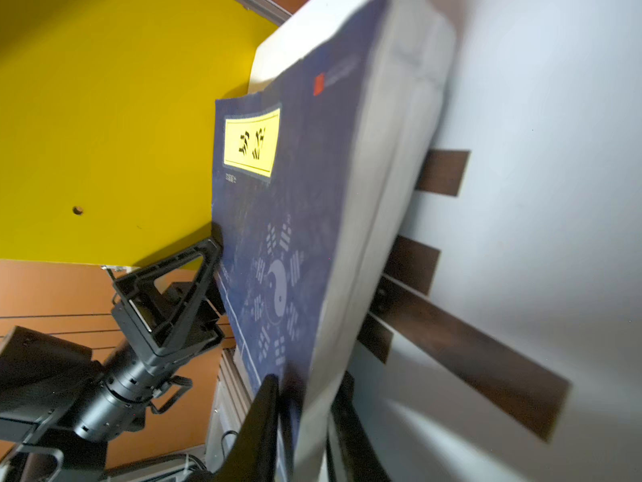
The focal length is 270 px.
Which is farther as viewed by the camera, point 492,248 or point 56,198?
point 56,198

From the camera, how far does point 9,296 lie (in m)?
0.433

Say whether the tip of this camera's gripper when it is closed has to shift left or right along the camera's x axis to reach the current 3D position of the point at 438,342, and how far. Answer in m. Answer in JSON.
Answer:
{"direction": "right", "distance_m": 0.039}

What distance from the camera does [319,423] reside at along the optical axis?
7.5 centimetres

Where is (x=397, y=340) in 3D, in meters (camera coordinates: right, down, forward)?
(0.023, 0.028, 0.084)

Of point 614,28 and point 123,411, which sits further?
point 123,411

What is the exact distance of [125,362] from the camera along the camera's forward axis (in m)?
0.221

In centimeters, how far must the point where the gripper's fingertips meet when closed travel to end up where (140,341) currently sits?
15.1

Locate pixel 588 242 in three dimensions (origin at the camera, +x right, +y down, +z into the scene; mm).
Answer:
(48, 0, 53)

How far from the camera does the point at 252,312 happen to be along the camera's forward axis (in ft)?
0.402

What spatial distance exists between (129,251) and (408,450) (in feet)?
0.693

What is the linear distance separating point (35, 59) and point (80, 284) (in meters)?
0.490

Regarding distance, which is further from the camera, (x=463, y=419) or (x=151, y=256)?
(x=151, y=256)

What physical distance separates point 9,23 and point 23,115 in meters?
0.045

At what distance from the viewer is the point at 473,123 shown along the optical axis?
69mm

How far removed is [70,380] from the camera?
210mm

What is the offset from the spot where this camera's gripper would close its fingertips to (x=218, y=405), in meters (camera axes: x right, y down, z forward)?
(-0.257, 0.346, 0.589)

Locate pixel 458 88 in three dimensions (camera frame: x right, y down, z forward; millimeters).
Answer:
(35, -37, 72)

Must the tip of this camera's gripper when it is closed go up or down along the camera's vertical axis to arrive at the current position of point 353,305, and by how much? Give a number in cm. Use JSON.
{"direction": "up", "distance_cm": 3.2}

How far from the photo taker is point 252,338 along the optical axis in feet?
0.388

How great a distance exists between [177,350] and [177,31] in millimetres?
213

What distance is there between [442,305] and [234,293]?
0.117 meters

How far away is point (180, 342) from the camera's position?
190 mm

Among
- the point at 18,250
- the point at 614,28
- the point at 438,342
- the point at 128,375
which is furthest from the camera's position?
the point at 128,375

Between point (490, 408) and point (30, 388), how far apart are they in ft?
0.960

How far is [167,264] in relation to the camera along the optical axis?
19.7 cm

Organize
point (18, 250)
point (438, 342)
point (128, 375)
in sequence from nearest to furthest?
point (438, 342) < point (18, 250) < point (128, 375)
